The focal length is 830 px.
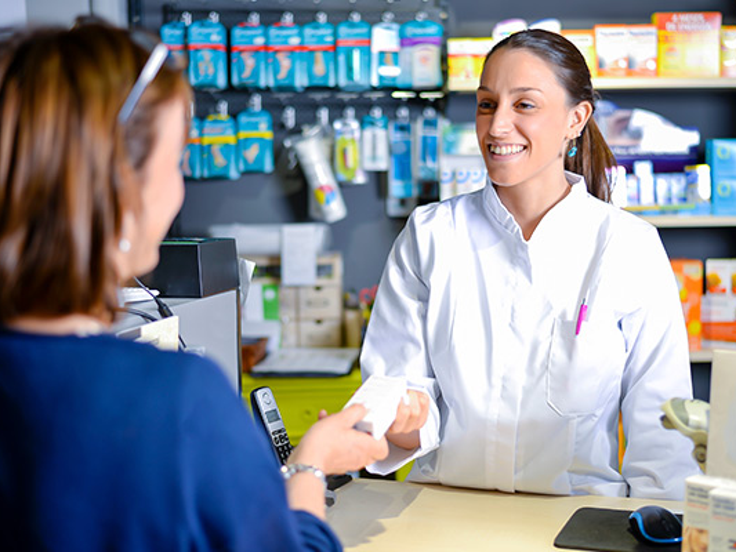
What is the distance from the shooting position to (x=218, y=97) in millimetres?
3611

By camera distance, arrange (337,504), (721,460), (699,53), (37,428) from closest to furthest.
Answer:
(37,428), (721,460), (337,504), (699,53)

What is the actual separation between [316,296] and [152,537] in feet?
9.20

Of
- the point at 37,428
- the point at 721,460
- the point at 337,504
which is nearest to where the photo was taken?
the point at 37,428

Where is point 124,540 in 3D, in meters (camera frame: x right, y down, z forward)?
(-0.21, 0.23, 0.72)

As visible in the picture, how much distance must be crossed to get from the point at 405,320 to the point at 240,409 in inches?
41.4

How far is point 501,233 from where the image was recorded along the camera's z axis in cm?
184

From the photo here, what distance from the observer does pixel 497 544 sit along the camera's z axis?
1362 millimetres

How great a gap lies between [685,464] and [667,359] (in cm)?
22

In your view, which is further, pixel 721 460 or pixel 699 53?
pixel 699 53

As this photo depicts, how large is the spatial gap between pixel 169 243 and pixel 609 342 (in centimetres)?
94

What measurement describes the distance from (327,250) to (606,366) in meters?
2.09

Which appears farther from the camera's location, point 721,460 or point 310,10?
point 310,10

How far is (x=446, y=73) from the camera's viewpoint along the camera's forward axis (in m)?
3.38

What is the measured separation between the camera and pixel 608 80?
3153 millimetres

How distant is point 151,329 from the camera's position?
138cm

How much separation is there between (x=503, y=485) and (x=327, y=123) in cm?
222

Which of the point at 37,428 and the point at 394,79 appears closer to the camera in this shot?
the point at 37,428

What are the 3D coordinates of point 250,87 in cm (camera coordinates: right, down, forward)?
(-48, -78, 342)

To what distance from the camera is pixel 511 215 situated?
1817mm

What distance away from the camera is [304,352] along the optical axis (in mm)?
3466

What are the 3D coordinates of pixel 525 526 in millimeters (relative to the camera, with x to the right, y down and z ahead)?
(274, 437, 1439)

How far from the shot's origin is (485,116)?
1884mm
